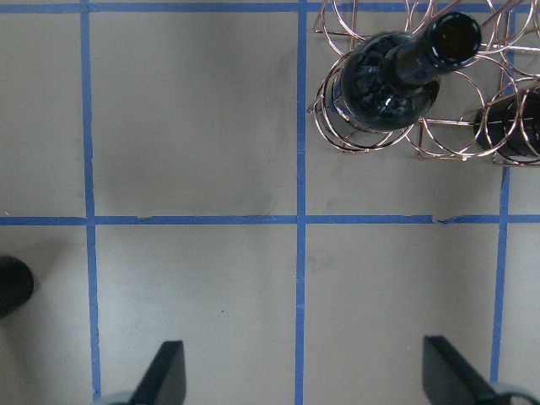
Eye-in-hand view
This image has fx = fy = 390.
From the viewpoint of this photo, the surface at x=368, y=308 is 18.3 inches away.
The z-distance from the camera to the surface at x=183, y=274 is 18.0 inches.
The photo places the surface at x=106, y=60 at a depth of 17.1 inches.
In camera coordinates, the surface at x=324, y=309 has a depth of 18.2 inches.
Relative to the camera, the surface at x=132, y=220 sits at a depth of 17.8 inches.
